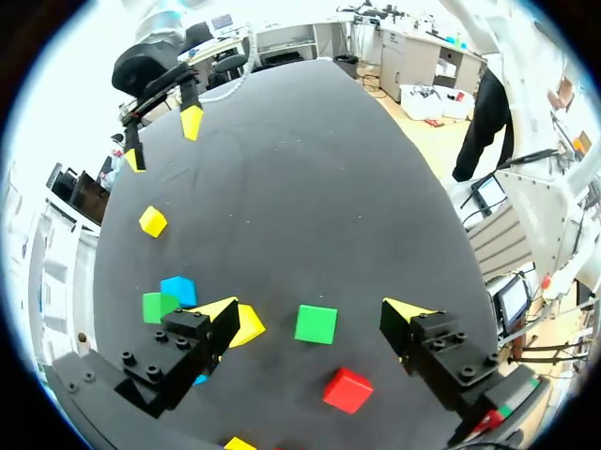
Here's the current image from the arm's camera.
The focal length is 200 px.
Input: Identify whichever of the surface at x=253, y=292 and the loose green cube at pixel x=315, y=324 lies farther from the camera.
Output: The surface at x=253, y=292.
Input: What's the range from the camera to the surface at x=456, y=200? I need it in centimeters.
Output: 69.5 cm.
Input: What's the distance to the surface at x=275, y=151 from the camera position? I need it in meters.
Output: 0.270 m.
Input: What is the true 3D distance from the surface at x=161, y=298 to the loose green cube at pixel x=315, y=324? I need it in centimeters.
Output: 14.4 cm.
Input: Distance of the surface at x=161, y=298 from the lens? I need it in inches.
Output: 5.5 in.
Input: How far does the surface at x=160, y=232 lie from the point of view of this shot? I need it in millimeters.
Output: 237 mm.
